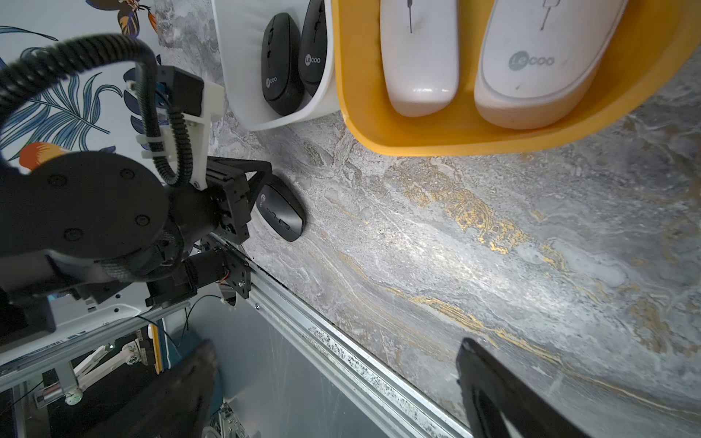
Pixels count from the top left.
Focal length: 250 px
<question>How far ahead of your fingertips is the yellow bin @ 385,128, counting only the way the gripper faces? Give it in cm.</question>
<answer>Around 13.2 cm</answer>
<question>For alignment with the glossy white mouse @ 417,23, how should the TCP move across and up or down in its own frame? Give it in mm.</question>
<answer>Right: 50 mm, then up: 122 mm</answer>
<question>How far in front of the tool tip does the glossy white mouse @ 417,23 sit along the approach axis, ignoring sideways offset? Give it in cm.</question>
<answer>Around 14.0 cm</answer>
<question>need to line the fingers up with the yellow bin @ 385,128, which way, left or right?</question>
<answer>Right</answer>
